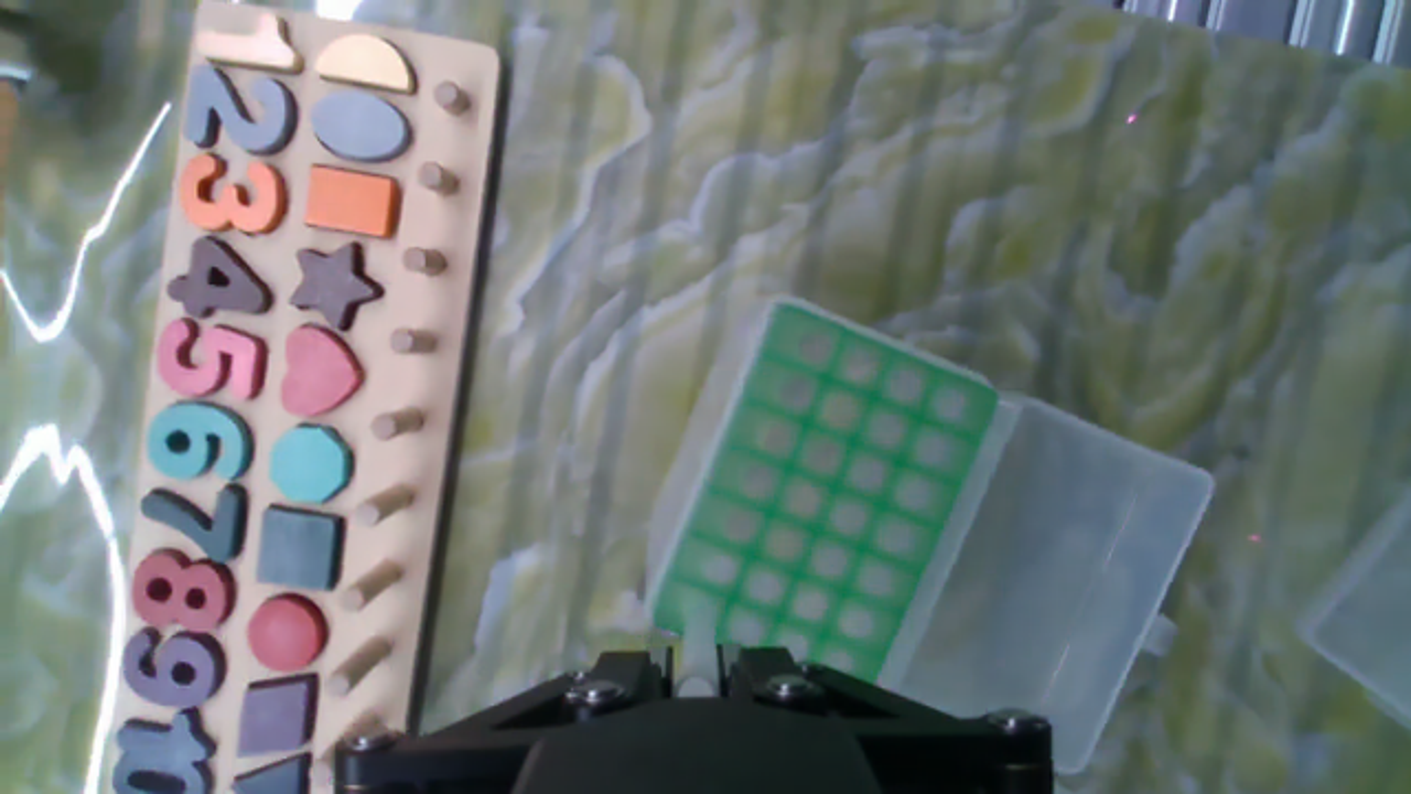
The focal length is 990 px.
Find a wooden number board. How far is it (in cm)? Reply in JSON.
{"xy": [289, 378], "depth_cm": 47.3}
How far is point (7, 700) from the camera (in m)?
0.502
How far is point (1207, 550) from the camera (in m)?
0.481
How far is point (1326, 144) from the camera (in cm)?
46.3
